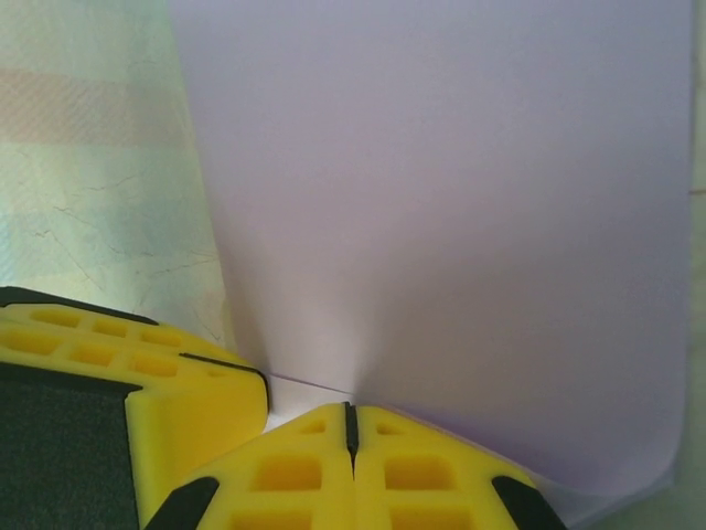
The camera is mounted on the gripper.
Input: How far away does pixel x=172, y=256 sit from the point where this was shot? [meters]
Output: 0.136 meters
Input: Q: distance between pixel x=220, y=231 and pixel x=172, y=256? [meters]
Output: 0.029 meters
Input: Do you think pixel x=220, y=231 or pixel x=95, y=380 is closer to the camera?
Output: pixel x=95, y=380
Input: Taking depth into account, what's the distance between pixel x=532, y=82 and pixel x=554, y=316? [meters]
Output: 0.034 meters
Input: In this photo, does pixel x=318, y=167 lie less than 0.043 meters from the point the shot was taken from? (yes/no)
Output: no
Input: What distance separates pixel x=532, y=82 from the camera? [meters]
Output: 0.061 meters
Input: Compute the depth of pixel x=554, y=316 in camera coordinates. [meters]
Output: 0.065 meters
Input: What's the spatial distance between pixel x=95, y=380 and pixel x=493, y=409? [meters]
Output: 0.074 meters
